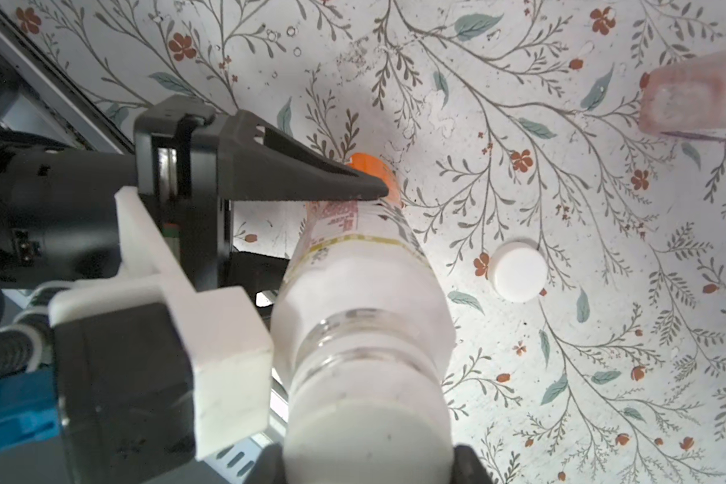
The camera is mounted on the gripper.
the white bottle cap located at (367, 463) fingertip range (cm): 1.5
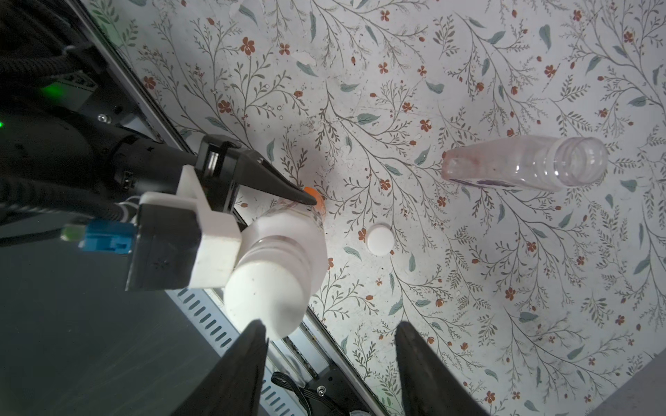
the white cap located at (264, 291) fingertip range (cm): 4.5
